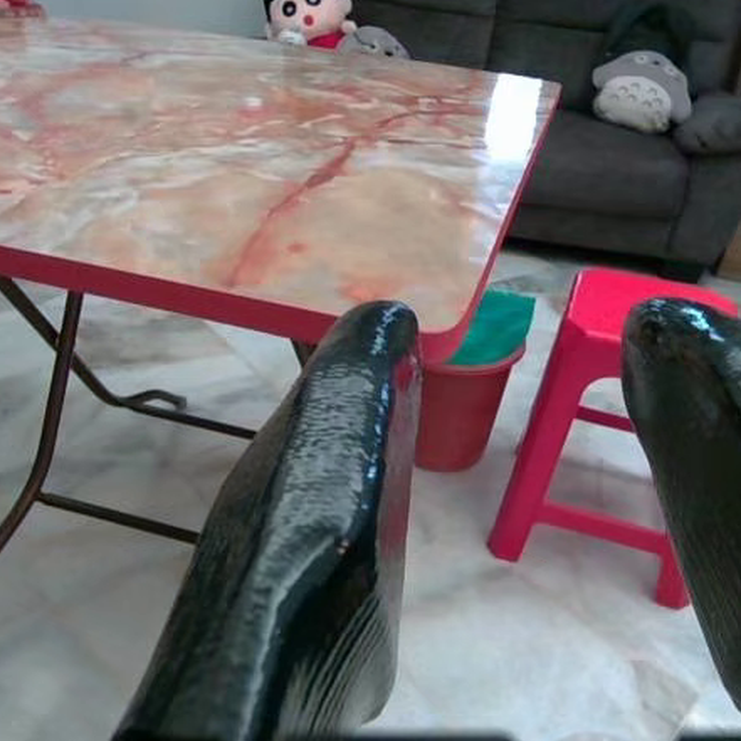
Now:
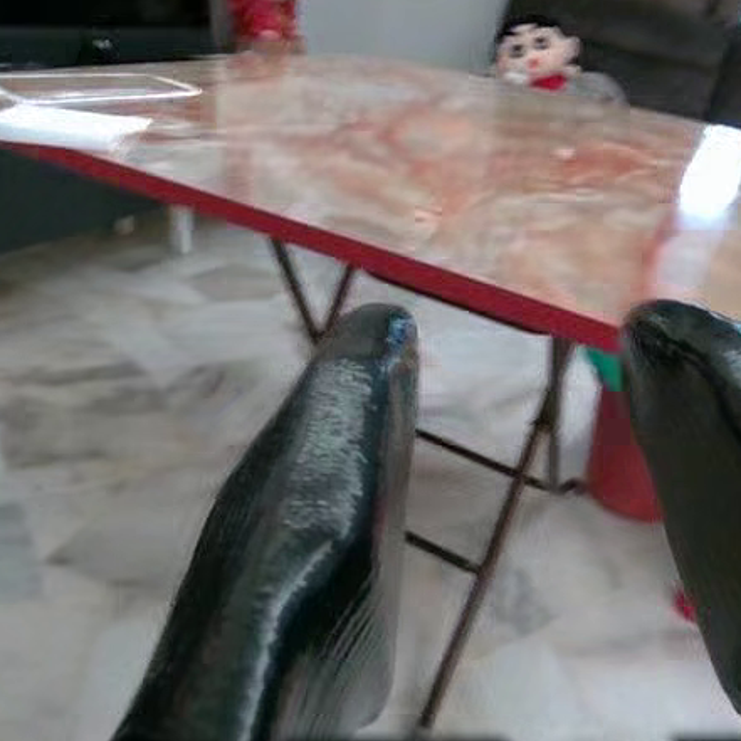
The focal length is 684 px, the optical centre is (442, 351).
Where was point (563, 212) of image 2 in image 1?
[204, 166]
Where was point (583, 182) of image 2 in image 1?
[255, 132]
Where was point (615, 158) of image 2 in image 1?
[312, 105]
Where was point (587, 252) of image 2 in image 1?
[206, 207]
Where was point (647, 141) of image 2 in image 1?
[361, 87]
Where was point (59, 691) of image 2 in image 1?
out of view
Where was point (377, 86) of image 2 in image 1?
[62, 50]
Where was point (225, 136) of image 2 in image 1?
out of view
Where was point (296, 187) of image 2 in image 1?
out of view
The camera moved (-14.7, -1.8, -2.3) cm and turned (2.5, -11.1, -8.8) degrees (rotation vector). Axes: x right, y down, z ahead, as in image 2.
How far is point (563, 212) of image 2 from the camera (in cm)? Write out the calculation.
In image 1: (204, 166)
Lens distortion: small
With the camera's turn undone = (204, 166) rotated by (-2.5, 11.1, 8.8) degrees = (373, 182)
Disparity in x = 373 − 563 = -190 px
Pixels from centre = 373 − 442 = -69 px
Depth = (focal length × move right − pixels from centre × move ahead) ÷ disparity = (684 × (-14.7) − (-69) × (-2.3)) ÷ (-190) = (-10054.8 − 158.7) ÷ (-190) = -10213.5 ÷ (-190) = 53.8 cm
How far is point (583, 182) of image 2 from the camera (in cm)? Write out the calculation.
In image 1: (255, 132)
Lens distortion: small
With the camera's turn undone = (255, 132) rotated by (-2.5, 11.1, 8.8) degrees = (424, 155)
Disparity in x = 424 − 583 = -159 px
Pixels from centre = 424 − 442 = -18 px
Depth = (focal length × move right − pixels from centre × move ahead) ÷ disparity = (684 × (-14.7) − (-18) × (-2.3)) ÷ (-159) = (-10054.8 − 41.4) ÷ (-159) = -10096.2 ÷ (-159) = 63.5 cm
